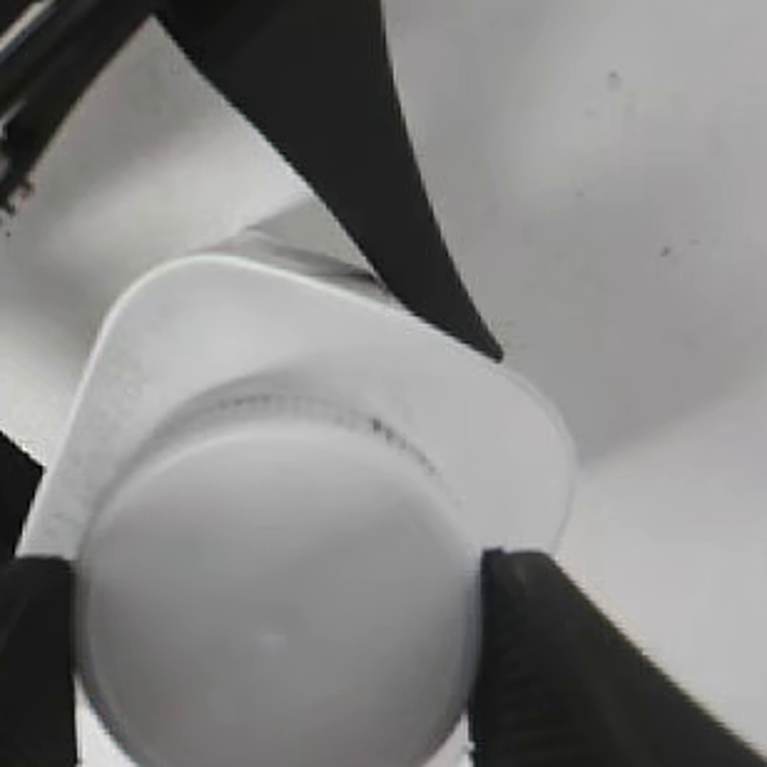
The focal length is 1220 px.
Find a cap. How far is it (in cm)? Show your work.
Location: (272, 633)
Opposite edges: (78, 600), (476, 600)
Span in the image = 476 − 78 = 398 px
True span ≈ 3.8 cm
Distance = focal length × true span / span in the image = 1220 × 3.8 / 398 = 11.6 cm
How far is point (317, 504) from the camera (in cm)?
11.5
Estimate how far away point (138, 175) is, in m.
0.228
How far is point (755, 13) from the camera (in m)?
0.217
